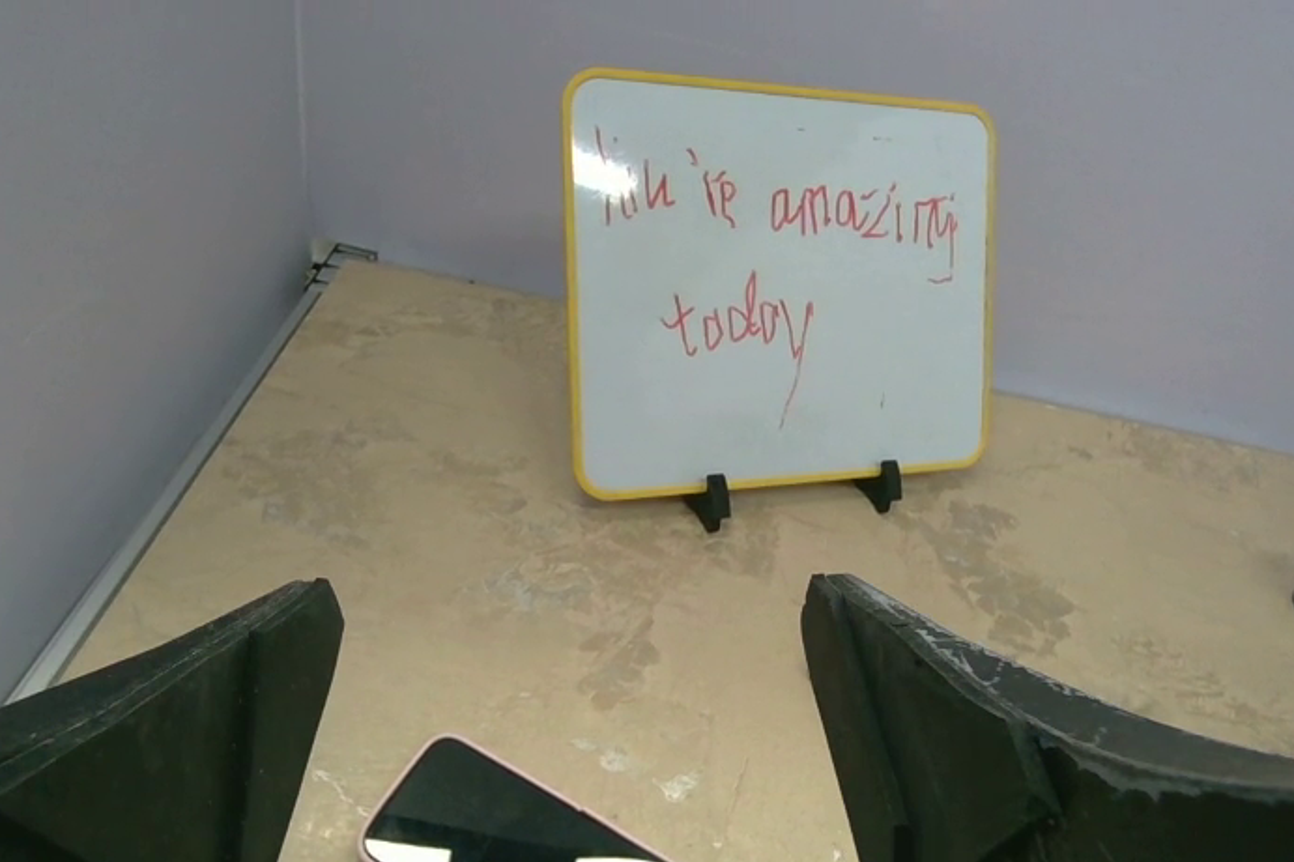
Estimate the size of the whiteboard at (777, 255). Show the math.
True size: about 27.5 cm
Opposite edges: (777, 86), (777, 483)
Apparent size = 483 - 86 = 397 px
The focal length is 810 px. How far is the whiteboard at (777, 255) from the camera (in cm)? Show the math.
Depth = focal length * true size / apparent size = 810 * 27.5 / 397 = 56.1 cm
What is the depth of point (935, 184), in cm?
59.9
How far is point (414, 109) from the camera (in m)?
0.677
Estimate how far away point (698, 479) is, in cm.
56.2
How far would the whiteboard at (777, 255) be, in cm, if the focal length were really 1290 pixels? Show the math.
Depth = focal length * true size / apparent size = 1290 * 27.5 / 397 = 89.4 cm
